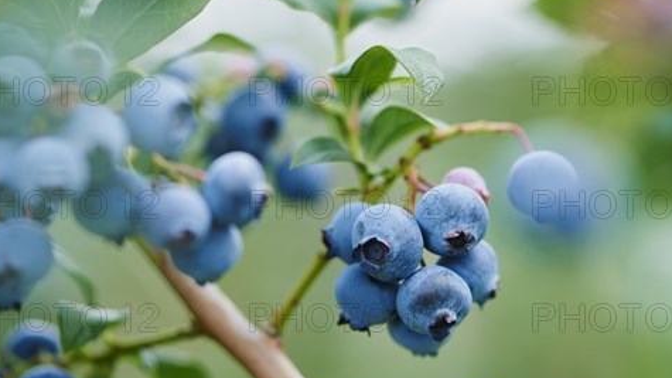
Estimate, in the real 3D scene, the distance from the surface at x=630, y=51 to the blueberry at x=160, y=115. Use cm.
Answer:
around 14.7 centimeters
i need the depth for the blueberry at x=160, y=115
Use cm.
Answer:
around 33.6 centimeters
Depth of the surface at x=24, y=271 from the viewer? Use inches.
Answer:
around 12.8 inches
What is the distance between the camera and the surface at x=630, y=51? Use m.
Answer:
around 0.430 meters
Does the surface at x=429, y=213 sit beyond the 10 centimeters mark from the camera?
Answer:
yes
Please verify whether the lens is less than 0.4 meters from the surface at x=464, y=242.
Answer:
yes
